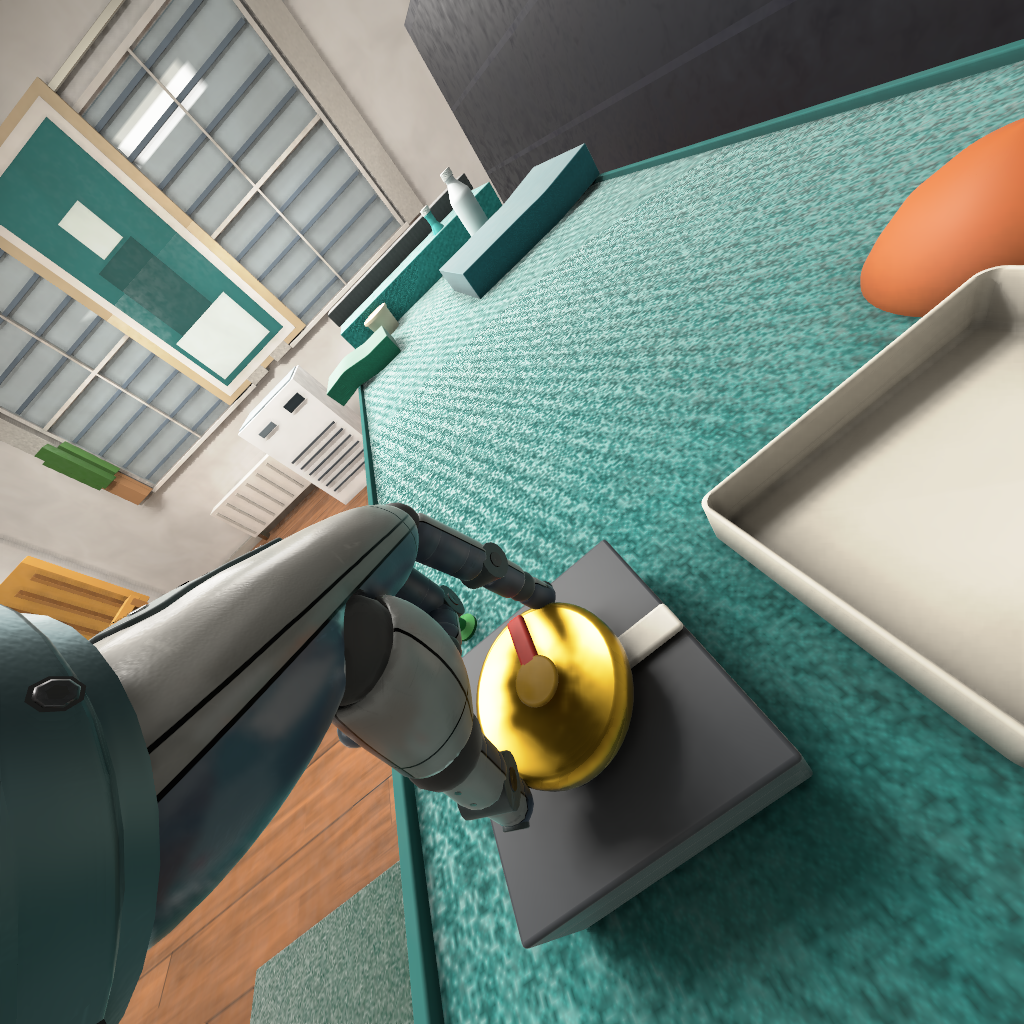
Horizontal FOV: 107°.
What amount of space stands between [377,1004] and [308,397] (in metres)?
2.75

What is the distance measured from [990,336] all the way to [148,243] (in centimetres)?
390.1

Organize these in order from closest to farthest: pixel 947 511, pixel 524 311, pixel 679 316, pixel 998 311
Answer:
1. pixel 947 511
2. pixel 998 311
3. pixel 679 316
4. pixel 524 311

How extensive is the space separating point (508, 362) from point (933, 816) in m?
0.55

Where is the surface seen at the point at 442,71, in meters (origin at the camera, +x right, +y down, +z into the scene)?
(-0.342, -2.166, 1.842)

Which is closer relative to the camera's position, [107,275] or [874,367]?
[874,367]

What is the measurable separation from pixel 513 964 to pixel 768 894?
0.392ft

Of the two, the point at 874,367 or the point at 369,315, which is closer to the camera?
the point at 874,367

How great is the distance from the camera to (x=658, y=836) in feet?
0.42

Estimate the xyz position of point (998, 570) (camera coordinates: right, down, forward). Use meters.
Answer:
(0.194, 0.023, 0.149)

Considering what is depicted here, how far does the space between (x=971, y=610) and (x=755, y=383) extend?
0.591 ft

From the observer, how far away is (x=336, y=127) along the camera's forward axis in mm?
2551

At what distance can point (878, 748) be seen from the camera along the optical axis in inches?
5.67

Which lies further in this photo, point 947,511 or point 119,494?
point 119,494

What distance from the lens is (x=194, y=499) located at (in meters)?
3.49

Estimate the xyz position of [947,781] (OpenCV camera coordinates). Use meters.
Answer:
(0.152, 0.094, 0.131)

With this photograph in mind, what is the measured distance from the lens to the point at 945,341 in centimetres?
20.3

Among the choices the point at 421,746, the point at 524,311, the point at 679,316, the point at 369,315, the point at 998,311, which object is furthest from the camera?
the point at 369,315

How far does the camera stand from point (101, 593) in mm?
2348

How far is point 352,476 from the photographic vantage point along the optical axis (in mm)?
2913

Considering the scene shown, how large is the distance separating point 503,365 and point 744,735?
0.52 metres

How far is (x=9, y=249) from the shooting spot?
7.588 ft

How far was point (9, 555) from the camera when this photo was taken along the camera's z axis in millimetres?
3098
